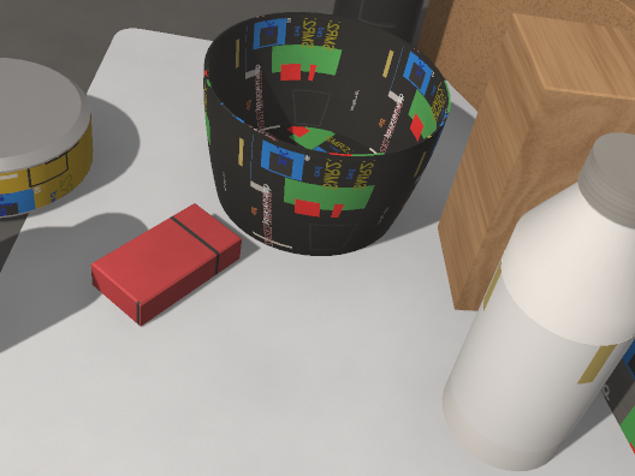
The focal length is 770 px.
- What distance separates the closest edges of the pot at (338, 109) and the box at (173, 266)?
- 1.1 cm
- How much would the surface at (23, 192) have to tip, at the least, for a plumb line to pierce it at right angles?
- 90°
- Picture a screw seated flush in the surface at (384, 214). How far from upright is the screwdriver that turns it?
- 80°
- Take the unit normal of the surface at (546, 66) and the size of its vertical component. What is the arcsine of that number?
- 90°
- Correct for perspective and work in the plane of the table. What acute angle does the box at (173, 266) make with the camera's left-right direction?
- 49°
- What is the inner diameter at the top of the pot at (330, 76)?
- 11.3 cm
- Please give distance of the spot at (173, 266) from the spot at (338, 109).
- 14.4 cm
